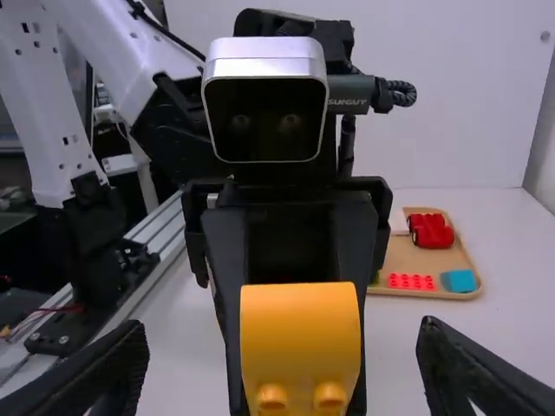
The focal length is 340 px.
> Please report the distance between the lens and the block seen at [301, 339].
about 8.6 cm
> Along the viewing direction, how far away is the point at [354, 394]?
about 10.4 cm
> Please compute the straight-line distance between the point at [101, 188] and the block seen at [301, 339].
about 38.3 cm
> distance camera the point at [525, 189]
about 75.5 cm
